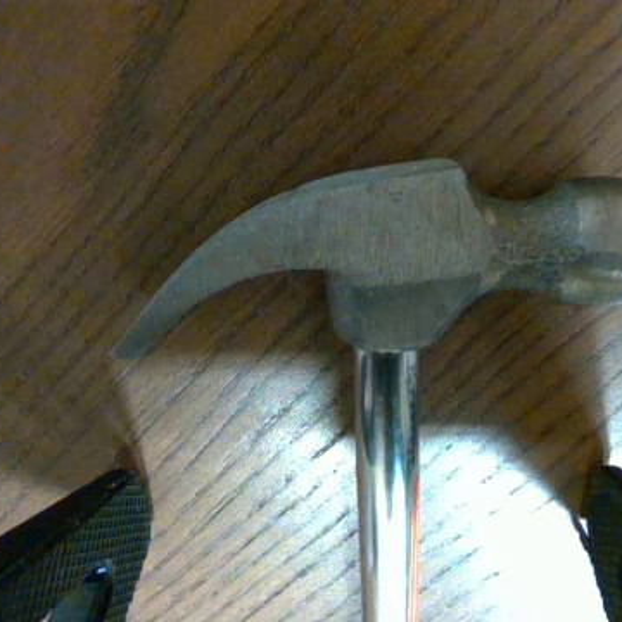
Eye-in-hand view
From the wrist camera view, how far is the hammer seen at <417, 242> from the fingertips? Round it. ~5cm
